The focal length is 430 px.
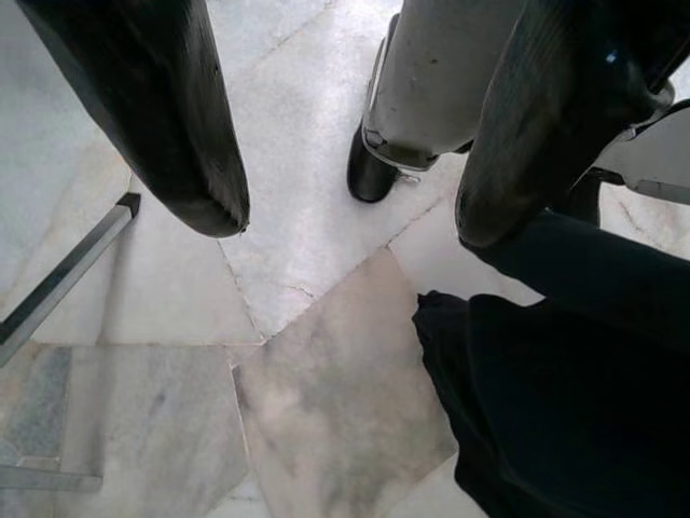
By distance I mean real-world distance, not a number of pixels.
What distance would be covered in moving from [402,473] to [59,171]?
0.67 m

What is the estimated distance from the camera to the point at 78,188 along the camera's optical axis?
2.039 ft

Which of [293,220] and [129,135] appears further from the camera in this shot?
[293,220]

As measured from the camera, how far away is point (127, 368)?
0.63 m

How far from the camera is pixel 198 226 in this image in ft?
0.28

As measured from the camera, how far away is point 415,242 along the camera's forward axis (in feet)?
2.05

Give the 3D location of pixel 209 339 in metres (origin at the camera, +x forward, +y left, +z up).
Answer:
(0.629, 0.197, -0.107)

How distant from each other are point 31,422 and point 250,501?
1.129 ft

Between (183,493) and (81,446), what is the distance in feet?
0.55

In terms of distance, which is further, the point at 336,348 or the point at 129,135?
the point at 336,348

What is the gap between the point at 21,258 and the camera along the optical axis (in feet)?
2.05

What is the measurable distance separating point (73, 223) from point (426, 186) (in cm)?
51.7

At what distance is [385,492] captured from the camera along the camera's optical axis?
2.092 ft

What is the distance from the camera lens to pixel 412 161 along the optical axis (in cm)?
33.7

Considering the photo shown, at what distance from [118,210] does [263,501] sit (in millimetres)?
468

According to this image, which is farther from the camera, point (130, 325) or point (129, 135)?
point (130, 325)

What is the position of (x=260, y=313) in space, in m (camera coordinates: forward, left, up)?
(0.628, 0.122, -0.068)

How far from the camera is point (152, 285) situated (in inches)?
24.65

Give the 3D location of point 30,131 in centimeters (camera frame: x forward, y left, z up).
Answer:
(61.8, 45.4, 19.7)

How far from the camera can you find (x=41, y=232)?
0.62m

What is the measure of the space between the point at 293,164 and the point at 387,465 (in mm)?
465
